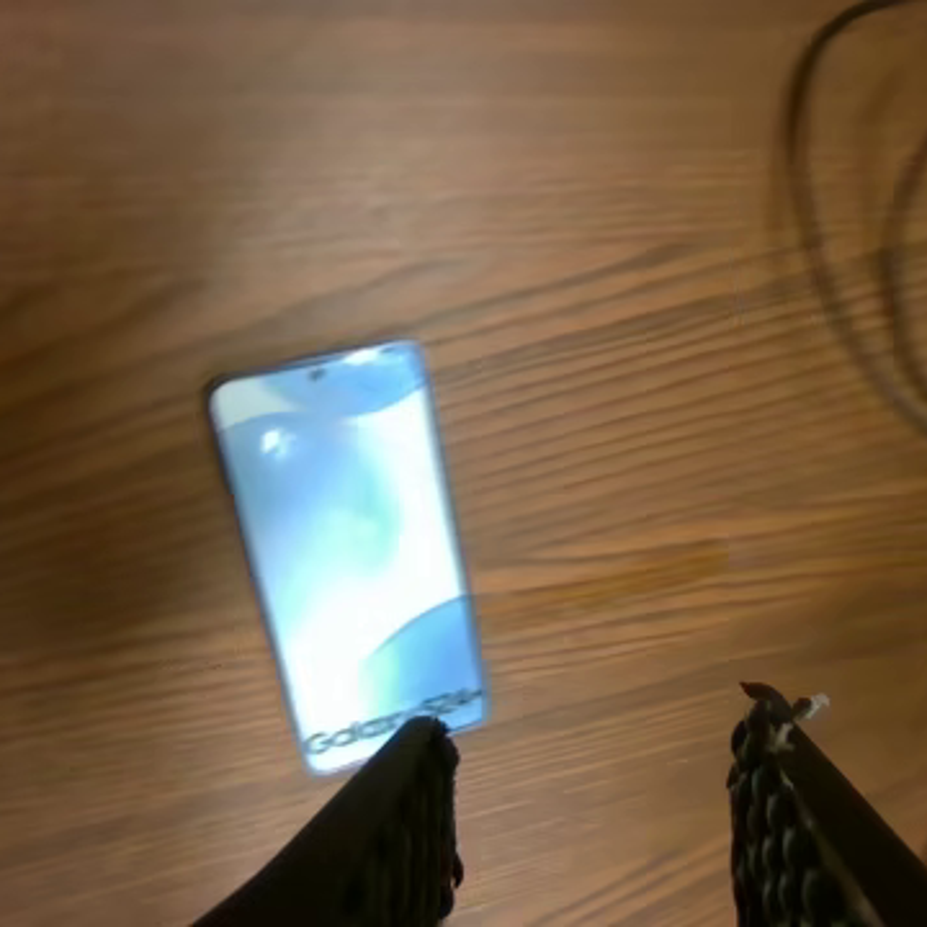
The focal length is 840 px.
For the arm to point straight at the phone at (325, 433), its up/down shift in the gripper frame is 4.9 centimetres down.
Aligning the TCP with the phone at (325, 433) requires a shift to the left.
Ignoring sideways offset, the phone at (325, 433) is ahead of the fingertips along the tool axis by 20.2 centimetres.
